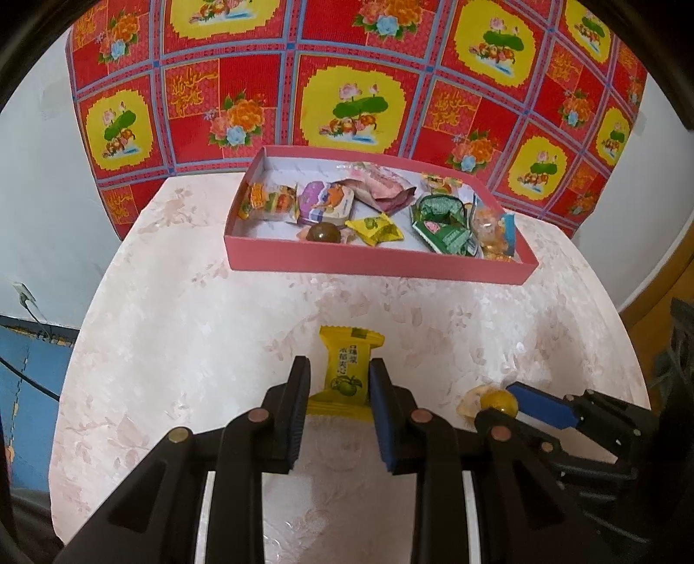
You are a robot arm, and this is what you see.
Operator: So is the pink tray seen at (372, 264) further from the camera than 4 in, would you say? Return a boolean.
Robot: True
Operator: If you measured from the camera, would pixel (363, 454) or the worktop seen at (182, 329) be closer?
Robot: pixel (363, 454)
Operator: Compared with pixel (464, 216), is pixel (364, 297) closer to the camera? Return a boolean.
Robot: True
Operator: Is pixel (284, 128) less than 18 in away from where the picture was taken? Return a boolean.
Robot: True
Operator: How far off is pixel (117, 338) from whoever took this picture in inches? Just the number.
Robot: 5.3
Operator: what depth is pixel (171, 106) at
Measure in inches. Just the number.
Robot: 7.7
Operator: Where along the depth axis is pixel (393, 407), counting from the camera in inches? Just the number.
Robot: 3.3
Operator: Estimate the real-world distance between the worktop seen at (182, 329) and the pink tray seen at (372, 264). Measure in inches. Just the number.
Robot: 5.5
